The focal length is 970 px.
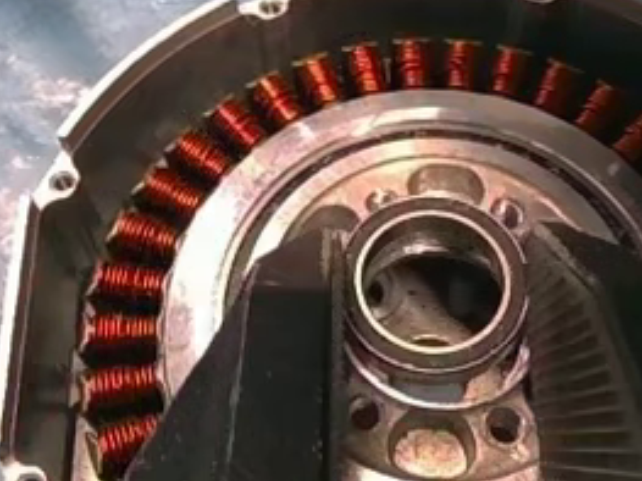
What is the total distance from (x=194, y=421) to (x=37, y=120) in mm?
92

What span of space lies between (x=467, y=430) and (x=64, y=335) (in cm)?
4.5

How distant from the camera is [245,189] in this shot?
11.7 centimetres

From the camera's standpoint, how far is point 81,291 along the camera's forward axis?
0.113 meters

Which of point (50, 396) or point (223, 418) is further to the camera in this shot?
point (50, 396)

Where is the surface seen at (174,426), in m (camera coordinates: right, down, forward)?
(-0.011, 0.014, 0.072)

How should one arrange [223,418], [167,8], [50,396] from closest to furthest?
[223,418] < [50,396] < [167,8]

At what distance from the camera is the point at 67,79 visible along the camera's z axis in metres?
0.154

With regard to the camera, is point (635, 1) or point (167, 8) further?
point (167, 8)

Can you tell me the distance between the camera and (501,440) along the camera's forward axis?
10.1 cm

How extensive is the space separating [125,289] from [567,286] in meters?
0.050

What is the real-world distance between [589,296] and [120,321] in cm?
5.3

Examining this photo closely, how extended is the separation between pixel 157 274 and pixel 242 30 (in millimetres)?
33

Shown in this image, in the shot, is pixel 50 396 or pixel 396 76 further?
pixel 396 76

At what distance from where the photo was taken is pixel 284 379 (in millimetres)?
74

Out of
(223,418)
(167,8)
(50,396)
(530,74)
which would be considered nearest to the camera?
(223,418)

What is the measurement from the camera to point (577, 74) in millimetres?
125

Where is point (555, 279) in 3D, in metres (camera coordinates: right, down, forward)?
(0.023, 0.004, 0.093)

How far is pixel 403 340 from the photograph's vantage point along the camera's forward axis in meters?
0.102

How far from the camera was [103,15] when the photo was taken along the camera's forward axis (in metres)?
0.160

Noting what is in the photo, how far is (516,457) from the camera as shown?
9.9 cm

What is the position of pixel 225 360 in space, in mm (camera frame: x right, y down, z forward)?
(-7, 9, 76)
